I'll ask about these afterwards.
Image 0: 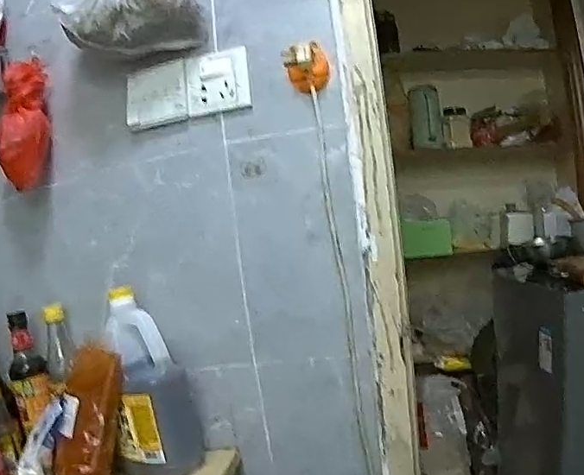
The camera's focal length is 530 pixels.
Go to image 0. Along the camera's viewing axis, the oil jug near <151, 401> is 62.1 centimetres out.
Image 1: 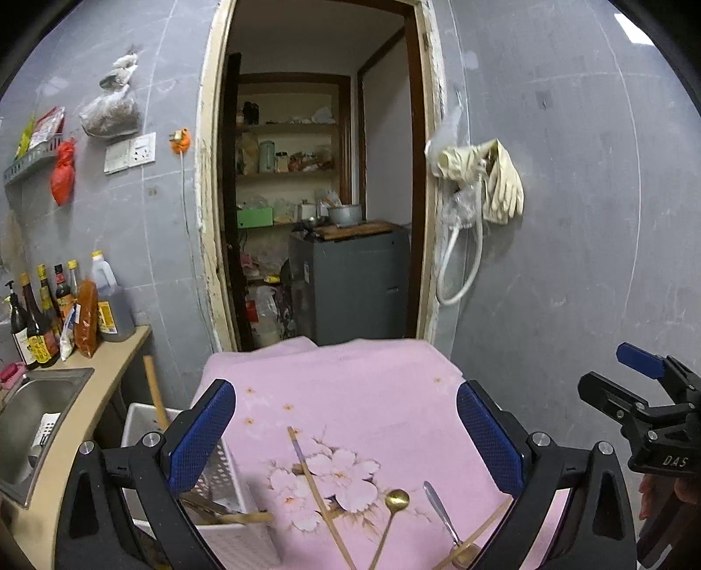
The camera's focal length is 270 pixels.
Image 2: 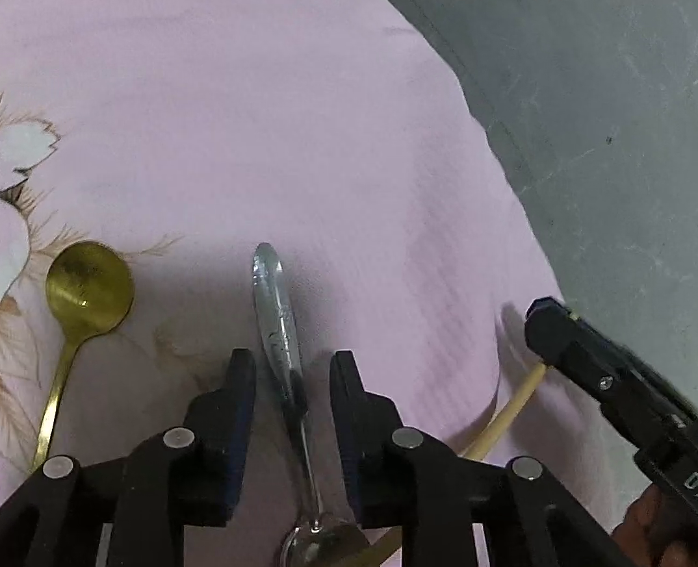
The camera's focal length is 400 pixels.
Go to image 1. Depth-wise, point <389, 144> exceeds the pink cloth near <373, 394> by 88.6 centimetres.
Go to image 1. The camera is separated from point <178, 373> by 72.9 centimetres.
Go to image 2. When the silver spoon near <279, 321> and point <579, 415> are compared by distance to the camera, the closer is the silver spoon near <279, 321>.
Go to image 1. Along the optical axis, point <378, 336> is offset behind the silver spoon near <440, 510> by 114.2 centimetres.
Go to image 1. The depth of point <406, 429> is 36.3 centimetres.
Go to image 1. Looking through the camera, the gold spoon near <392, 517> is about 23.4 centimetres away.
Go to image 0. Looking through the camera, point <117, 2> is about 61.7 centimetres away.
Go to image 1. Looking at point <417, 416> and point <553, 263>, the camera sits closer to point <417, 416>.
